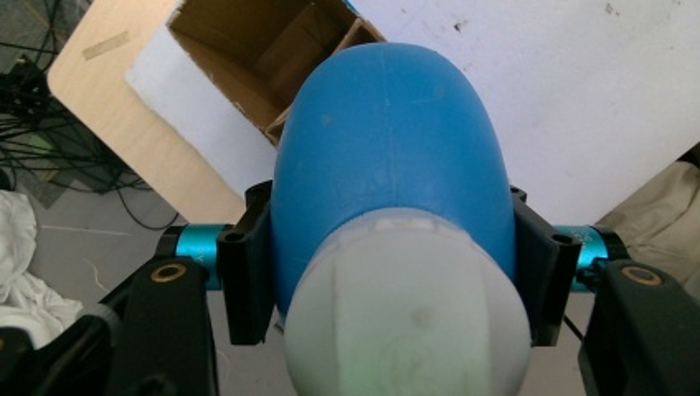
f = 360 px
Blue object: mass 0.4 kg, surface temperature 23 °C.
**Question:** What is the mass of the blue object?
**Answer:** The blue object has a mass of 0.4 kg.

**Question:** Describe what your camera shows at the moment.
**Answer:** A smooth, rounded blue object with a whitish, translucent end is between the two black jaws of the gripper. Behind it is a table with a white covering and an open cardboard box. Dark cables are tangled on the left, and some white cloth lies below them.

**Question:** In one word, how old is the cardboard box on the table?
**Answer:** Unknown

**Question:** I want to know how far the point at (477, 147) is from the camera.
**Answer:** 88mm

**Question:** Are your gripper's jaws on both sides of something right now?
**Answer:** Yes, they are.

